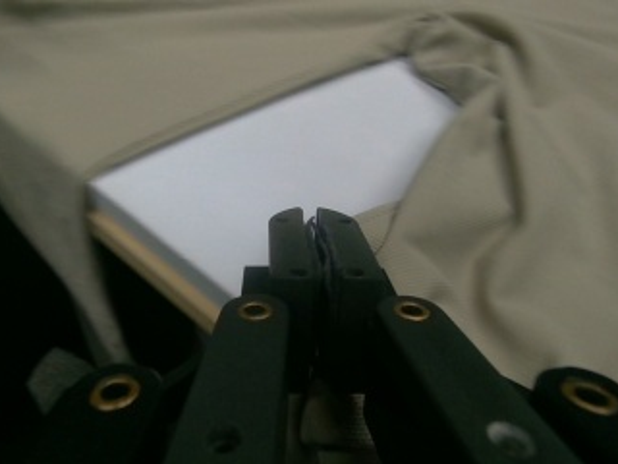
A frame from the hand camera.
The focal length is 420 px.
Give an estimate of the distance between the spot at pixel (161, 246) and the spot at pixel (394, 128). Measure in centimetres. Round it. About 13 centimetres.
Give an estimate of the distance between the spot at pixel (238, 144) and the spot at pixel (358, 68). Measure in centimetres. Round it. About 10 centimetres.
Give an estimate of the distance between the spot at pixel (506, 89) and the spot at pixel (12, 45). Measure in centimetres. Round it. About 26 centimetres.
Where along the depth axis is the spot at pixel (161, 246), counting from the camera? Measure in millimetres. About 153 millimetres.
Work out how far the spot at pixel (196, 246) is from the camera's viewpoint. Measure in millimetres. About 151 millimetres.
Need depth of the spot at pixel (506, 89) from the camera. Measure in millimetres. About 227 millimetres.
